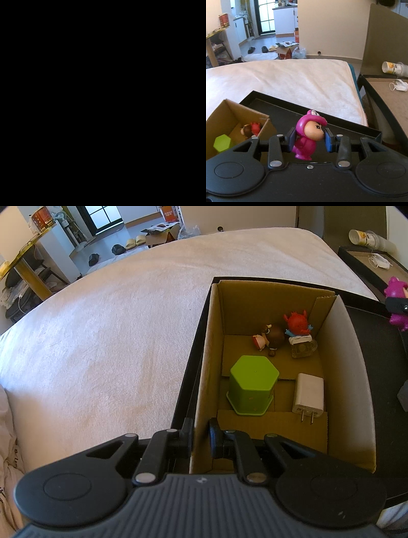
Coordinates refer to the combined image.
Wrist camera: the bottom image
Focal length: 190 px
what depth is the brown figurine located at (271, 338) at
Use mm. Its depth is about 202 millimeters.
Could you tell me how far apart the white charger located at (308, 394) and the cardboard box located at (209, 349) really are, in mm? Just about 113 millimeters.
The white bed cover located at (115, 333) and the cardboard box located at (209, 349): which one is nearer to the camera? Pretty sure it's the cardboard box.
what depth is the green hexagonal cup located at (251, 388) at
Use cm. That's 15.8 centimeters.
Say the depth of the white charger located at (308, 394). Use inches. 6.7 inches.
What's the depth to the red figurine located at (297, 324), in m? It's roughly 0.184 meters from the lens.
